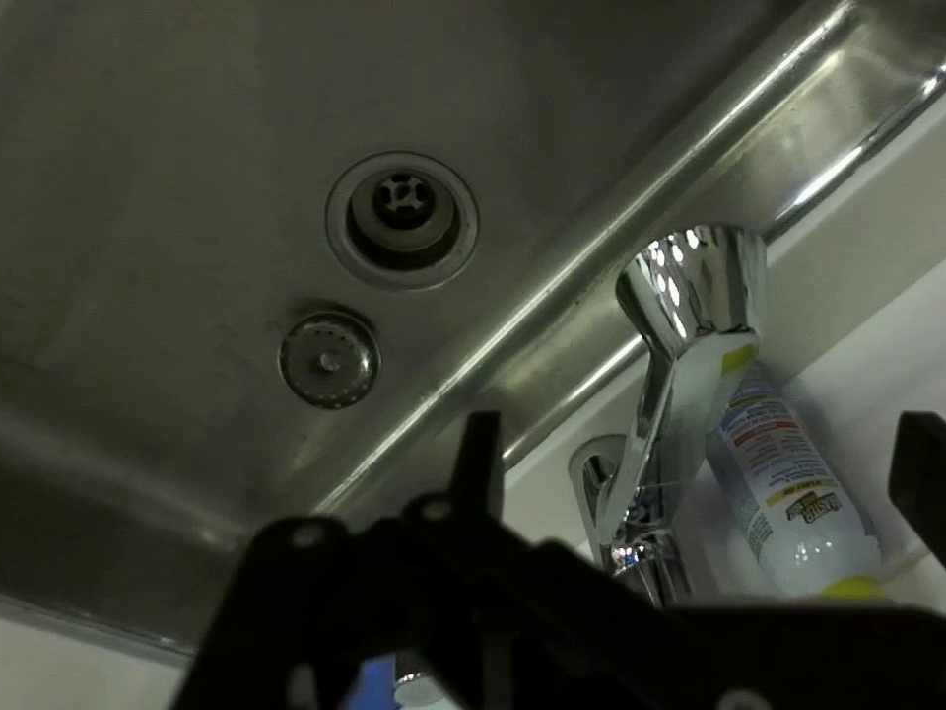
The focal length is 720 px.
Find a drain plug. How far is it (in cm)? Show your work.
Position in the image: (328, 353)
Edges: (300, 320), (359, 399)
Apparent span = √((359 − 300)² + (399 − 320)²) = 99 px
True span ≈ 7.8 cm
Depth = focal length × true span ÷ apparent span = 720 × 7.8 ÷ 99 = 56.7 cm
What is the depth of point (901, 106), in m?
0.454
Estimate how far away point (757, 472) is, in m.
0.439
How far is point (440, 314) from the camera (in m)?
0.603
